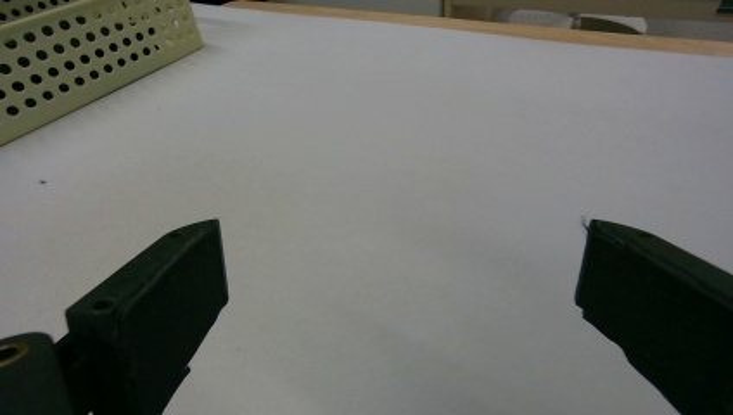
distance from camera to the spot at pixel (x=557, y=234)? In cm, please. Tell me briefly.
Estimated at 19.4cm.
Guess how far the spot at pixel (x=222, y=376) is from the lens. In cm, please. Answer in a sentence.
I'd estimate 15.8cm.
How much distance separates the camera from the spot at pixel (x=23, y=63)? In cm, please. Tell me briefly.
Around 32.1cm.
Looking at this photo, would you say the spot at pixel (x=474, y=37) is nearer to the camera than the spot at pixel (x=490, y=192)?
no
